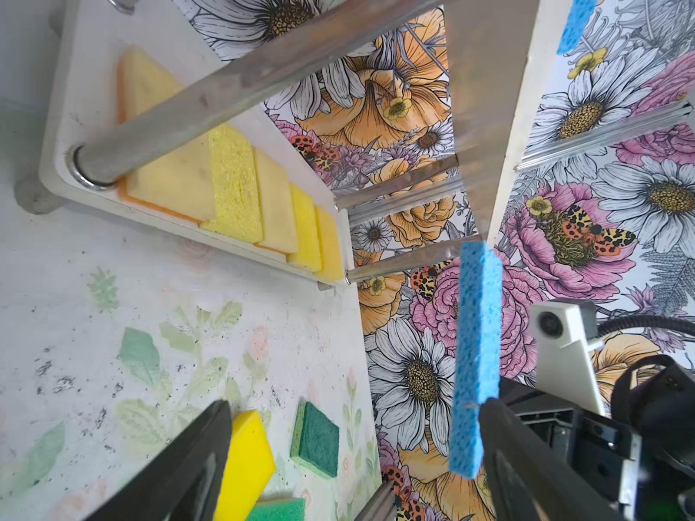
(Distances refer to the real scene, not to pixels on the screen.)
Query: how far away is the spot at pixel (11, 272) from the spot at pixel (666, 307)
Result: 106 cm
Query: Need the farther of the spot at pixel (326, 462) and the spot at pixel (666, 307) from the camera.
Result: The spot at pixel (666, 307)
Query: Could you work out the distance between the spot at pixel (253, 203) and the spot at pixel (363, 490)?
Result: 59 cm
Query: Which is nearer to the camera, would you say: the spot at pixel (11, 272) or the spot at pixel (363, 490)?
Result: The spot at pixel (11, 272)
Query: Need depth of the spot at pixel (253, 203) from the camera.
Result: 33 cm
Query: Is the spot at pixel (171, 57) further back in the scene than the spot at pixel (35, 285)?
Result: Yes
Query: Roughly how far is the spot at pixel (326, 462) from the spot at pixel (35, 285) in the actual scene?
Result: 42 cm
